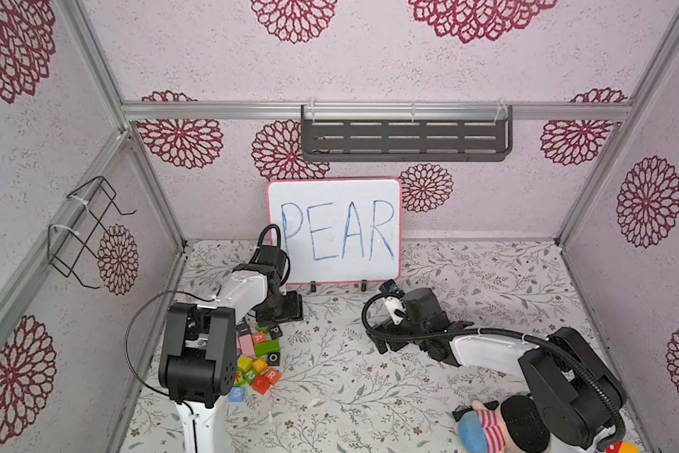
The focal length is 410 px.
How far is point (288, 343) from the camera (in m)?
1.017
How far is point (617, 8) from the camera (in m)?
0.808
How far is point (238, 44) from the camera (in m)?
0.850
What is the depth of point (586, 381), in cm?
53.6
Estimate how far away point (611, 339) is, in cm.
107.4
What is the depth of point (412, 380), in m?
0.953
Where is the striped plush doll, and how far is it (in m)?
(509, 429), 0.806 m
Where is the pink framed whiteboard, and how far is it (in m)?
(330, 231), 1.070 m
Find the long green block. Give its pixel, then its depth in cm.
(262, 349), 99.5 cm
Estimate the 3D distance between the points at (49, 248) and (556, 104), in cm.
109.4
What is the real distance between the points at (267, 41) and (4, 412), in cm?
82.9
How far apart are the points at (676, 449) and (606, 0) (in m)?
0.928
